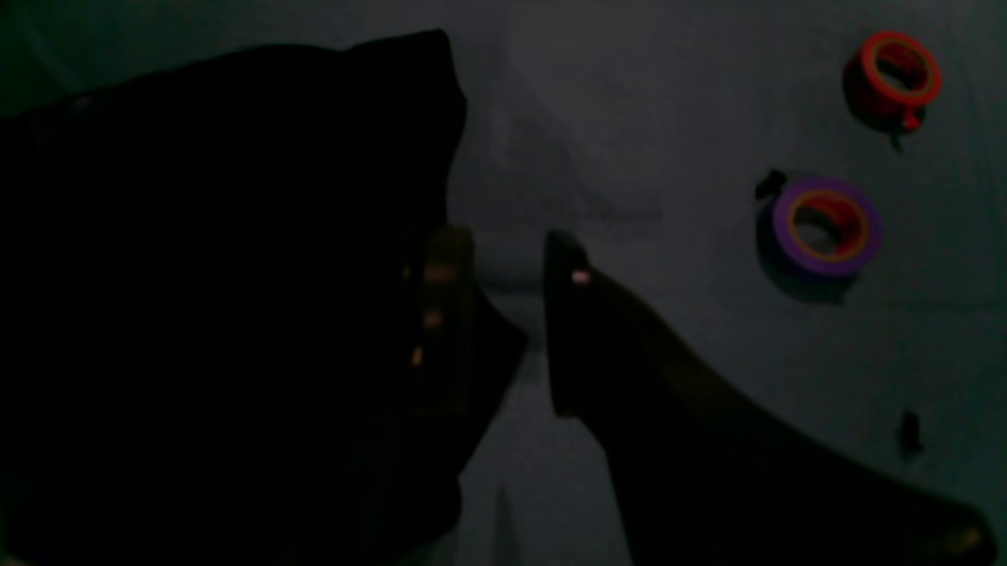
* **the purple tape roll located at [820, 189] real width:** 0.053 meters
